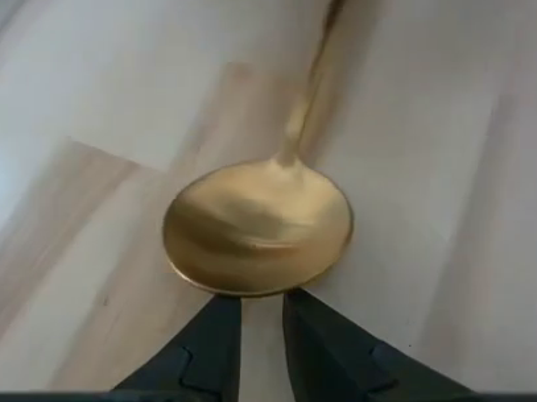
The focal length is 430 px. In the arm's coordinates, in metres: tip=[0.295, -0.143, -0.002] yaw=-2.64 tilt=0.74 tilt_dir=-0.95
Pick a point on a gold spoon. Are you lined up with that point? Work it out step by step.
Gold spoon: pixel (259, 220)
Where the gripper would land if it went straight down: (263, 311)
Offset right in the image ≈ 0.000 m
Offset up in the image ≈ 0.024 m
Image right, in the arm's axes = (cos(yaw), sin(yaw)) = (cos(-2.64), sin(-2.64)) = (-0.877, -0.481)
Image up, in the arm's axes = (-sin(yaw), cos(yaw)) = (0.481, -0.877)
Move = offset right × image right + offset up × image up = 0.000 × (-0.877, -0.481) + 0.024 × (0.481, -0.877) = (0.012, -0.021) m
New position = tip + move = (0.295, -0.143) + (0.012, -0.021) = (0.307, -0.164) m
Distance to move = √(0.012² + (-0.021)²) = 0.024 m
Lined up (within 0.02 m)? 0.024 ≥ 0.02, so no
